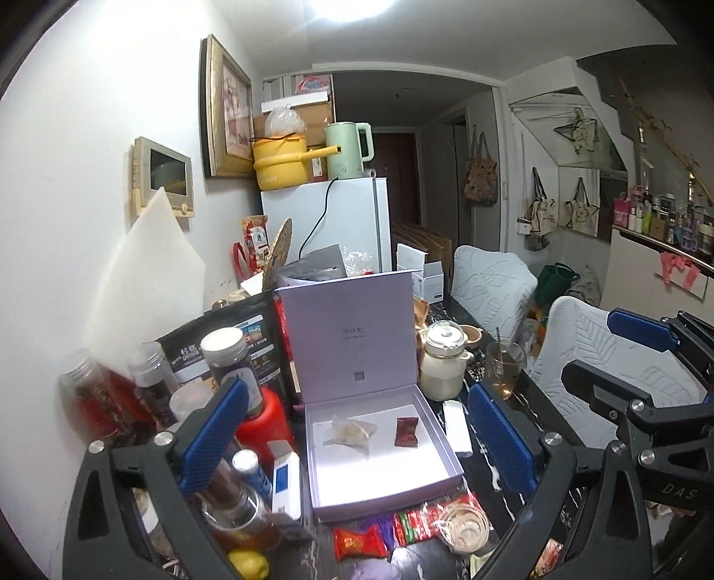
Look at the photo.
Tell me whether the open box located at (442, 442) is closer to the camera than the tea bag located at (350, 435).
Yes.
distance from camera to the red candy located at (407, 432) (inches)? Number only.
17.9
Judging by depth only, is the spot at pixel (271, 180) nearer to the viewer than the spot at pixel (388, 462)?
No.
The spot at pixel (245, 477) is how far from the camera (inches)? Number only.
10.6
What's the distance to the spot at pixel (216, 233) from the camera position (inches)? Number only.
28.9
How far back from the lens is the spot at pixel (387, 390) (inches)? Number only.
19.8
How far is the spot at pixel (404, 187) from me, looking through this camera (inches)? Number only.
144.3
